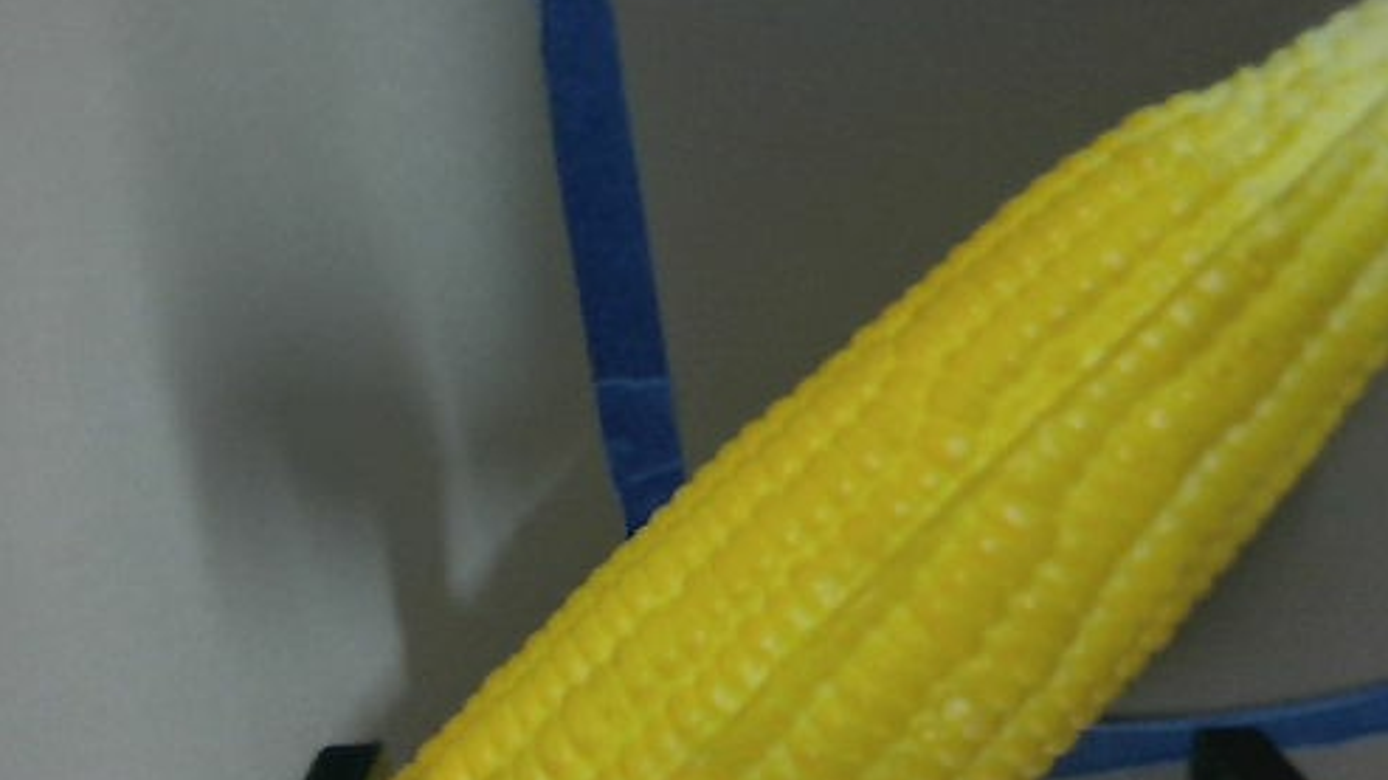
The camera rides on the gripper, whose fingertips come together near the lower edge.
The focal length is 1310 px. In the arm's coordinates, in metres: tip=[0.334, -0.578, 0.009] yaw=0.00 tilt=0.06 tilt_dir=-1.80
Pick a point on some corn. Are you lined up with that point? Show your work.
Corn: pixel (817, 680)
Where the gripper would land: (779, 766)
Gap right in the image: about 0.003 m
Gap up in the image: about 0.021 m
Image right, in the arm's axes = (cos(yaw), sin(yaw)) = (cos(0.00), sin(0.00)) = (1.000, 0.000)
Image up, in the arm's axes = (-sin(yaw), cos(yaw)) = (0.000, 1.000)
Move = gap right * image right + gap up * image up = 0.003 * (1.000, 0.000) + 0.021 * (0.000, 1.000) = (0.003, 0.021) m
New position = tip + move = (0.334, -0.578) + (0.003, 0.021) = (0.337, -0.557) m
Distance to move = sqrt(0.003^2 + 0.021^2) = 0.021 m
Lined up (within 0.02 m)? 0.021 >= 0.02, so no
